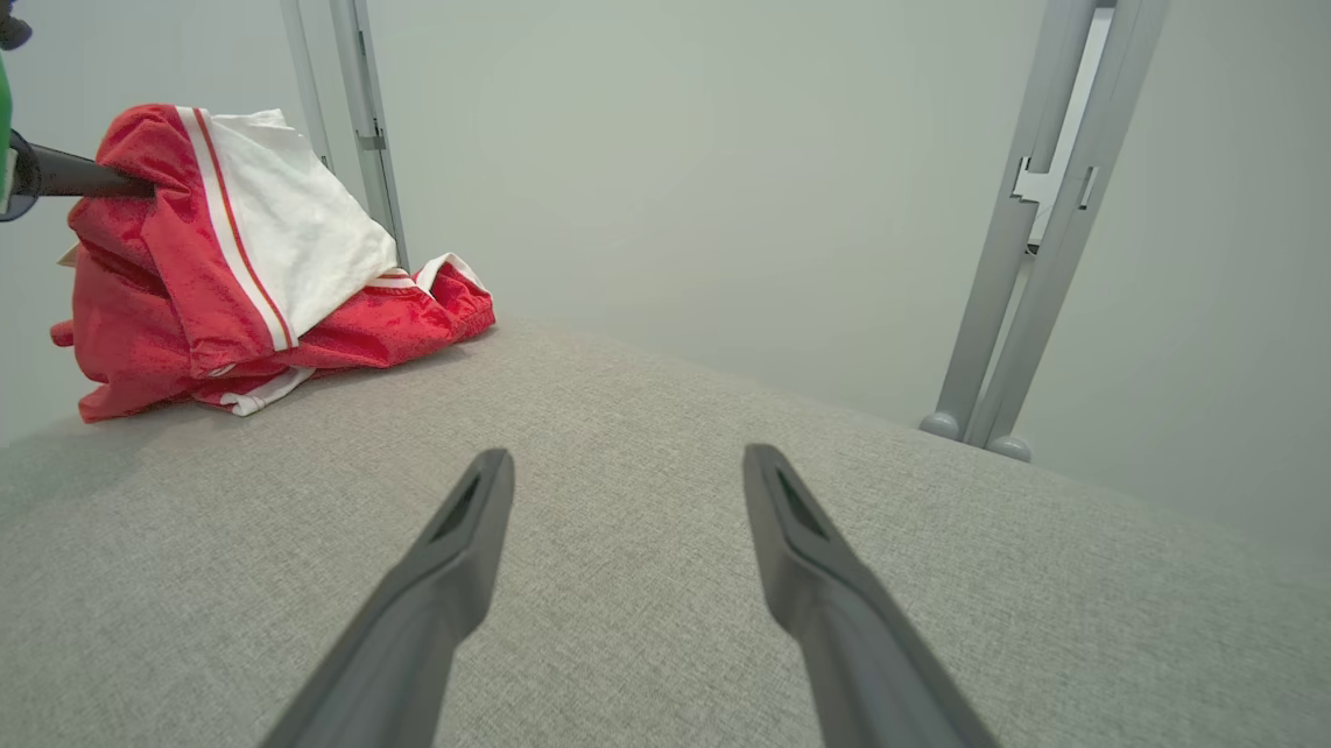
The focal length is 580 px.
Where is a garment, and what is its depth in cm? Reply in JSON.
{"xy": [246, 293], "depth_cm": 36.3}
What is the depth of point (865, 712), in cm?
6.1
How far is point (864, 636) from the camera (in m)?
0.068
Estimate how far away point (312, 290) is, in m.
0.401
